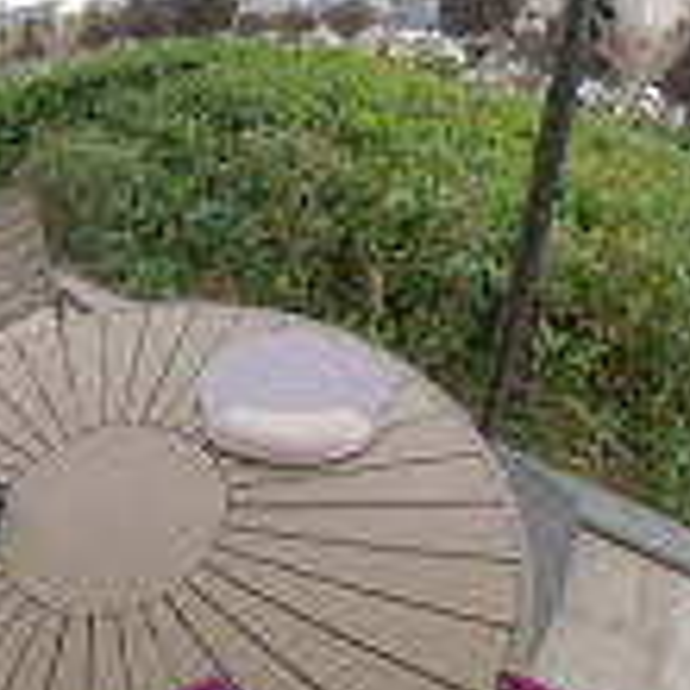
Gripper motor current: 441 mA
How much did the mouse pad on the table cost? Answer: I can't tell from the photo.
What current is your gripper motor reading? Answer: My gripper motor current reads 441 mA.
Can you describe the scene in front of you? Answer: I'm looking at an outdoor spot with a round, tan slatted table that has a mouse pad with a padded wrist rest on it. Behind the table is a thick green hedge, with a dark pole on the right and part of a chair on the left. Pale paving shows at the lower right.
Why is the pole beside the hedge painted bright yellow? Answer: The pole isn't bright yellow; it's dark grey or black.
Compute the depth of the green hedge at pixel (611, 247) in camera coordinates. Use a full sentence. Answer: In camera coordinates, the green hedge at pixel (611, 247) has a depth of 1.6 m.
